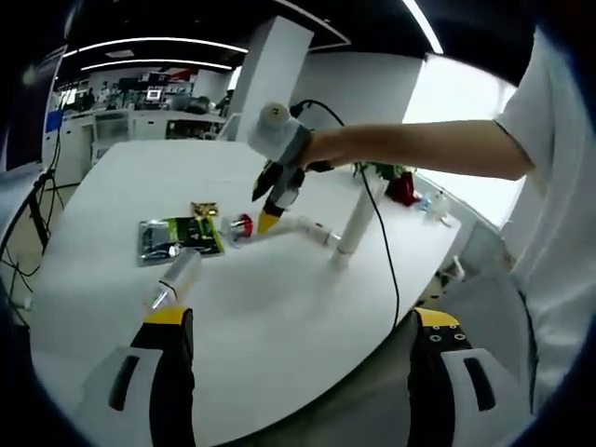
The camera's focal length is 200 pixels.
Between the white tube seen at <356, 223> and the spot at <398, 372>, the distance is 0.266 meters.
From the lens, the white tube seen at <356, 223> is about 0.347 meters away.
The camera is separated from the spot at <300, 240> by 0.429 meters.
